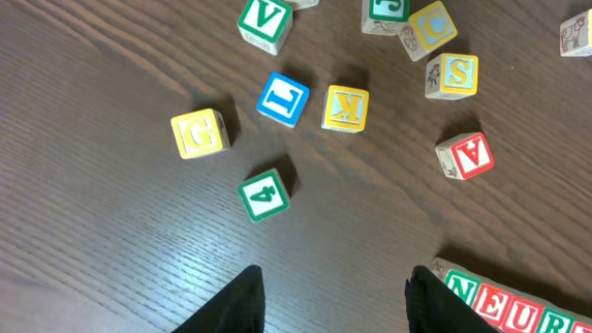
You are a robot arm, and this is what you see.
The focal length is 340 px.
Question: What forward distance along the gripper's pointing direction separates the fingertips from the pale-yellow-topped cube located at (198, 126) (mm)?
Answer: 153 millimetres

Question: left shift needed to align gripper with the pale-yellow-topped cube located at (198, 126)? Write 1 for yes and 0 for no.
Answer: 1

